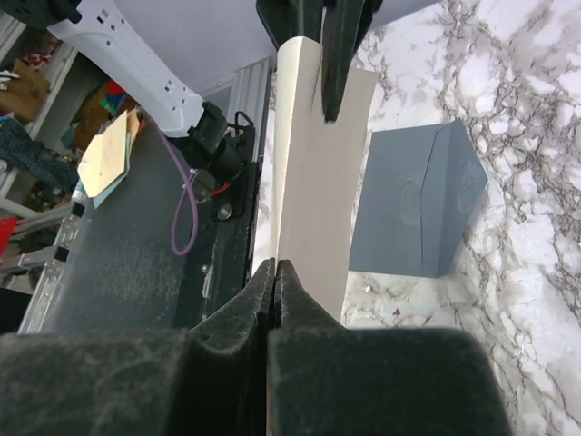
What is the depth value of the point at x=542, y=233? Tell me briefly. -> Roughly 37.0 centimeters from the viewpoint.
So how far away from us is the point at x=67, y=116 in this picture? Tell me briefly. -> Close to 241.1 centimeters.
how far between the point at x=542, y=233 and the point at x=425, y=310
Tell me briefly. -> About 14.6 centimeters, straight-line.
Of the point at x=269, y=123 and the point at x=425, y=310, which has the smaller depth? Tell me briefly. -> Pretty sure it's the point at x=425, y=310.
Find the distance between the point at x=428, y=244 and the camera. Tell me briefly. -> Somewhere near 42.4 centimeters.
